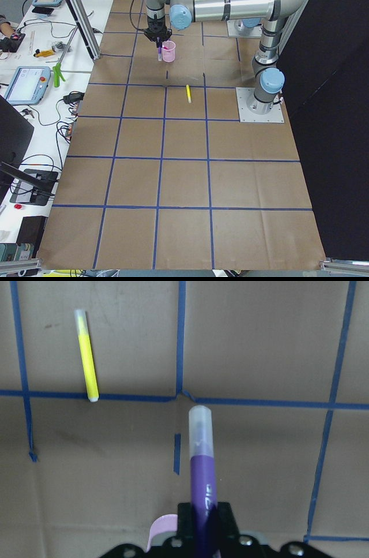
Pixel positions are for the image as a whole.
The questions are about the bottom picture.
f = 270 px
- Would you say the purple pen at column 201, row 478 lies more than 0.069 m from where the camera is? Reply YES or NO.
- YES
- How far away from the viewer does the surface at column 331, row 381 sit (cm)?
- about 40.7 cm
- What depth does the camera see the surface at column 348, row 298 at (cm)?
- about 37.7 cm
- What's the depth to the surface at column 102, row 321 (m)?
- about 0.386 m
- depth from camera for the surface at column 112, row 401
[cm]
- about 41.7 cm
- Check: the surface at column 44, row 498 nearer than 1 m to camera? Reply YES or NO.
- YES
